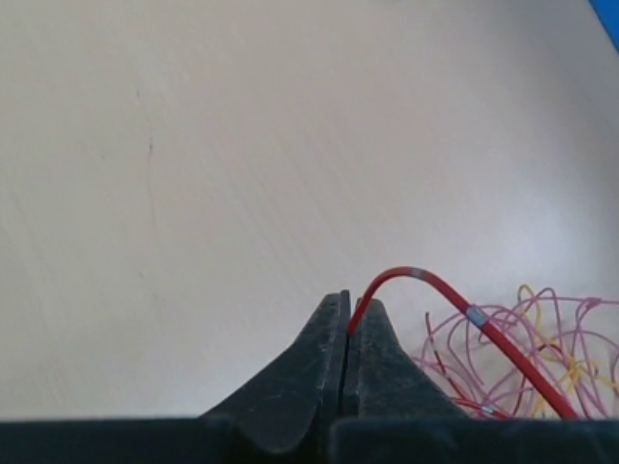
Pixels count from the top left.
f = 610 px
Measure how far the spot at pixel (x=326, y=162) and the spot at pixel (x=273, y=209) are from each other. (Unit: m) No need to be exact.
0.04 meters
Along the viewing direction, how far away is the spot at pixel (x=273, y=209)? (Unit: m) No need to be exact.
0.31 meters
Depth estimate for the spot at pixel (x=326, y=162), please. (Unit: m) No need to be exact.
0.31 meters
